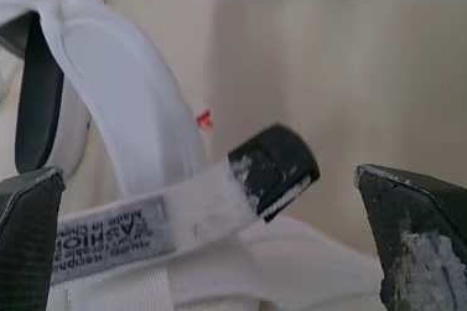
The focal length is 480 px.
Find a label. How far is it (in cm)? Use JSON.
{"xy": [109, 240], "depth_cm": 11.2}
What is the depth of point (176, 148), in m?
0.129
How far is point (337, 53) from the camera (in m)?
0.162
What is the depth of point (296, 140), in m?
0.112
